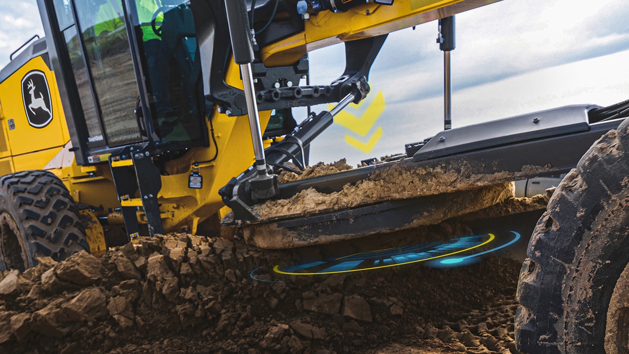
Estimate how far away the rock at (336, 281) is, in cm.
266.4
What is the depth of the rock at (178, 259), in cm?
287.9
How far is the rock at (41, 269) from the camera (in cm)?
307.0
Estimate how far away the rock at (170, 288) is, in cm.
271.3
